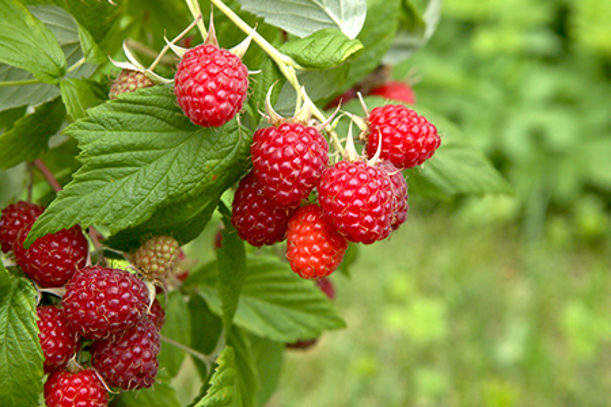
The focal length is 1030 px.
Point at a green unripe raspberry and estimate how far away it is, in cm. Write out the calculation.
Pixel: (156, 257)
Edge pixels: (137, 267), (179, 246)
Size in pixels = sqrt((179 - 137)^2 + (267 - 246)^2) = 47 px
Real size: about 1.3 cm
Depth = focal length * real size / size in pixels = 1030 * 1.3 / 47 = 28.5 cm
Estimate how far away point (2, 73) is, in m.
0.305
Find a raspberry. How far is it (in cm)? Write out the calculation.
Pixel: (103, 301)
Edge pixels: (64, 307), (147, 295)
Size in pixels = sqrt((147 - 64)^2 + (307 - 295)^2) = 84 px
Real size: about 2.2 cm
Depth = focal length * real size / size in pixels = 1030 * 2.2 / 84 = 27.0 cm
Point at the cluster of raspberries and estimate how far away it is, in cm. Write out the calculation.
Pixel: (330, 189)
Edge pixels: (238, 232), (439, 137)
Size in pixels = sqrt((439 - 238)^2 + (232 - 137)^2) = 222 px
Real size: about 5.8 cm
Depth = focal length * real size / size in pixels = 1030 * 5.8 / 222 = 26.9 cm
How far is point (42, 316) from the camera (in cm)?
27.1
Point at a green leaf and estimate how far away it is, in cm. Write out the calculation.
Pixel: (143, 163)
Edge pixels: (29, 234), (241, 130)
Size in pixels = sqrt((241 - 29)^2 + (234 - 130)^2) = 236 px
Real size: about 6.1 cm
Depth = focal length * real size / size in pixels = 1030 * 6.1 / 236 = 26.6 cm
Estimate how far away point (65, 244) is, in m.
0.274
